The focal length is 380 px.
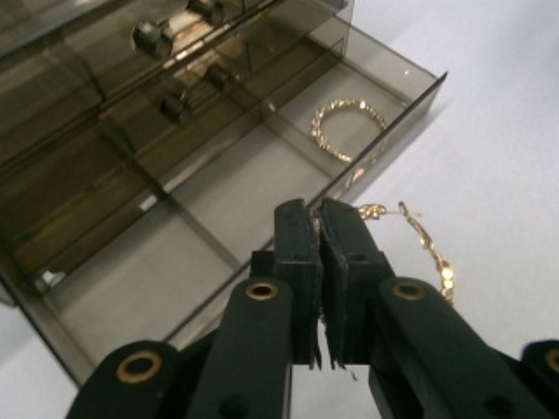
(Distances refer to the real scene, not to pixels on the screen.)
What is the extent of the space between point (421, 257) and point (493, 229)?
0.136 ft

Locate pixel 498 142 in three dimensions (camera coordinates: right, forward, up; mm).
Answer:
(126, 218, 39)

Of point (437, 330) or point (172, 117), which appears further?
point (172, 117)

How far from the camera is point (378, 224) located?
7.56 inches

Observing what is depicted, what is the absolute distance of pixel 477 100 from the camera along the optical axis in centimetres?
23.4

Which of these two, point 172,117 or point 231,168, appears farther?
point 231,168

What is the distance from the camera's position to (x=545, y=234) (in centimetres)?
18.9

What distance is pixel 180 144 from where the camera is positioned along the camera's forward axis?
0.605ft

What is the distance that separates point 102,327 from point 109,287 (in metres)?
0.018

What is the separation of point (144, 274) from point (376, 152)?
12.9 centimetres

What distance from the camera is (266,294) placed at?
0.074m

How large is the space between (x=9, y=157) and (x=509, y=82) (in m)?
0.272

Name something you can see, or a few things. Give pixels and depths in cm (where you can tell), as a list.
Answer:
- gold hoop (430, 254)
- open drawer (193, 229): 18.9 cm

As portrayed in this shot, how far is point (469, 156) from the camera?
0.698 ft

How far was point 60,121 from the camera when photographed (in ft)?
0.428

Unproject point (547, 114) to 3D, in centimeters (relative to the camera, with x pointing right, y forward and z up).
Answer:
(16.1, 22.8, 5.7)

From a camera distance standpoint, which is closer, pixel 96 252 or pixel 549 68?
pixel 96 252

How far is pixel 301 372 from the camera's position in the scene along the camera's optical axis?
6.20 inches
